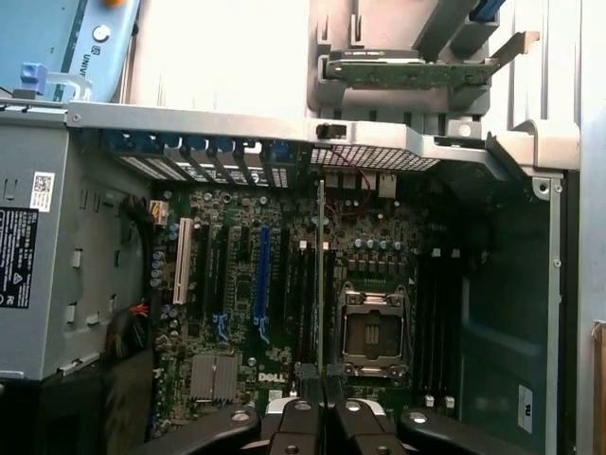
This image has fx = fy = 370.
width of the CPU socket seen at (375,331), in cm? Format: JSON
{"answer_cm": 7.1}
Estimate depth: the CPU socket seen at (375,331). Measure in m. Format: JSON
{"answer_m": 0.383}
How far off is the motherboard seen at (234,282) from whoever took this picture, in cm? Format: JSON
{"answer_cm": 38.6}
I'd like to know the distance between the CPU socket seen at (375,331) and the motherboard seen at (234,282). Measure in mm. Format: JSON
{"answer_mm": 154}
